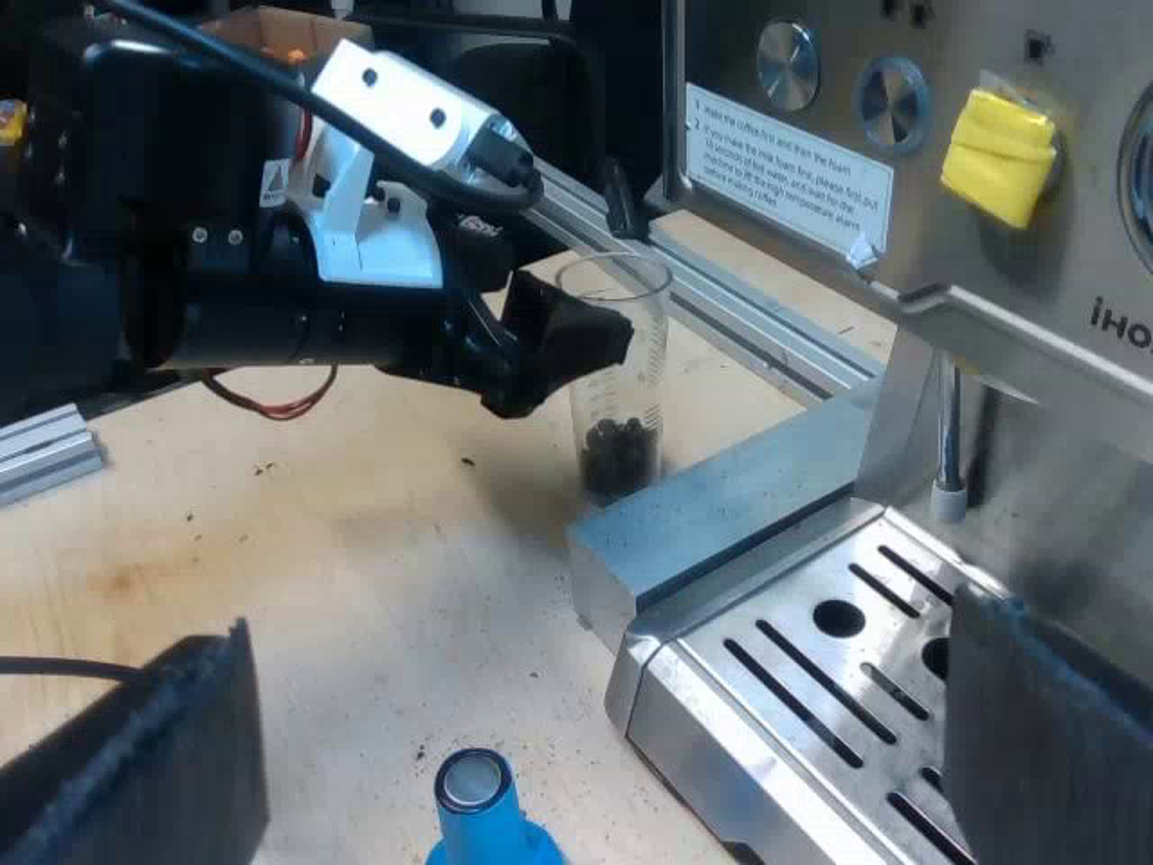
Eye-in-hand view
1. Depth estimate for the metal block at <719, 514>, please. Answer in centimetres.
45.9
2. Please report the distance between the lens and the thin steam wand at <948, 424>. Answer in centimetres.
39.4
3. Distance of the metal block at <719, 514> relative to the thin steam wand at <948, 424>? Answer in centimetres.
10.5
